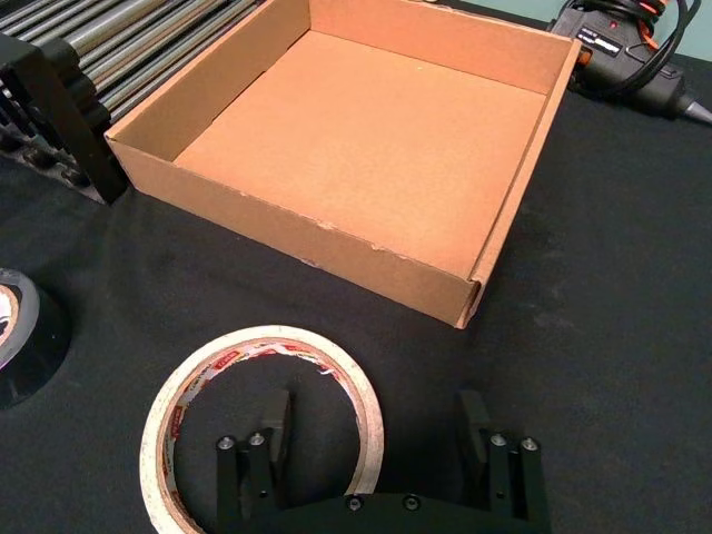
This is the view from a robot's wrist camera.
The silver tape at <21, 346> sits 0.17 m from the camera.
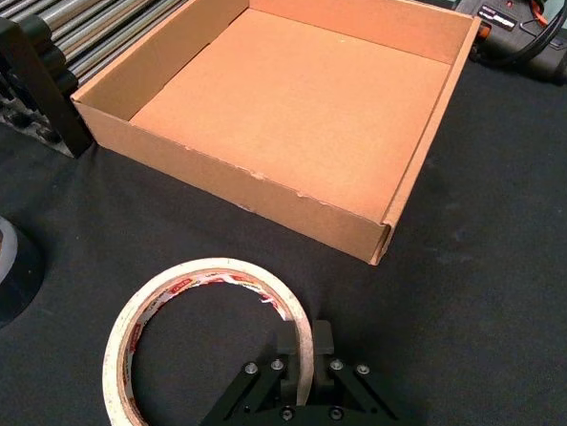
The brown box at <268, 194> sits 0.20 m from the camera.
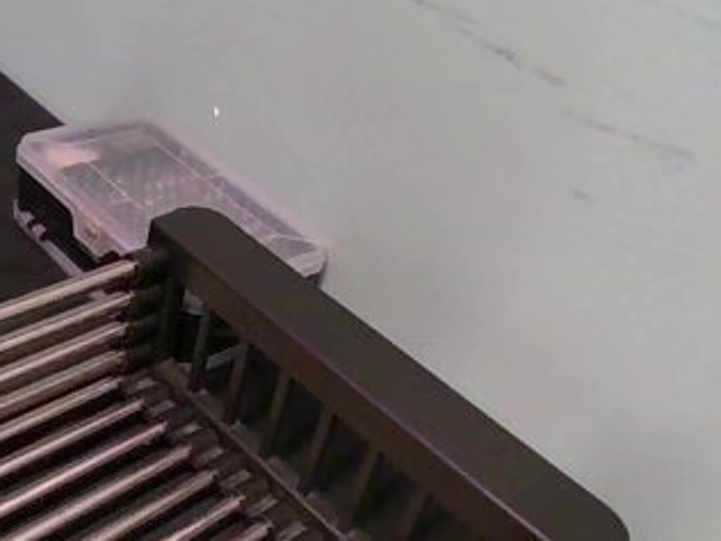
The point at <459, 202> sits 0.38 m from the camera.
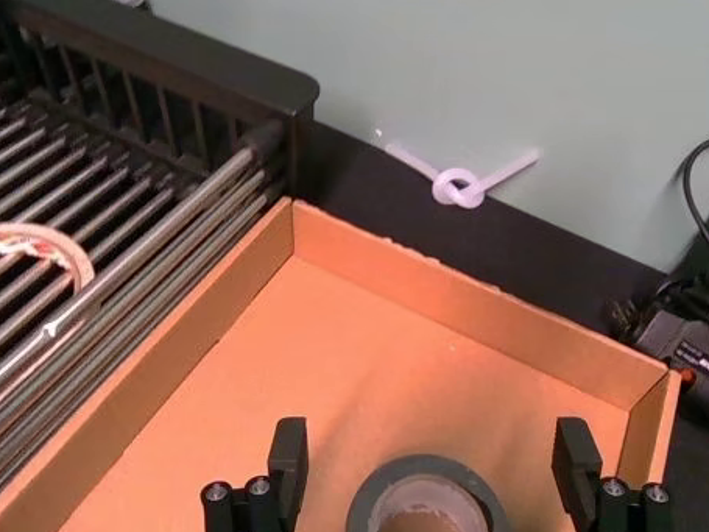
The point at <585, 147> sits 0.31 m from the camera.
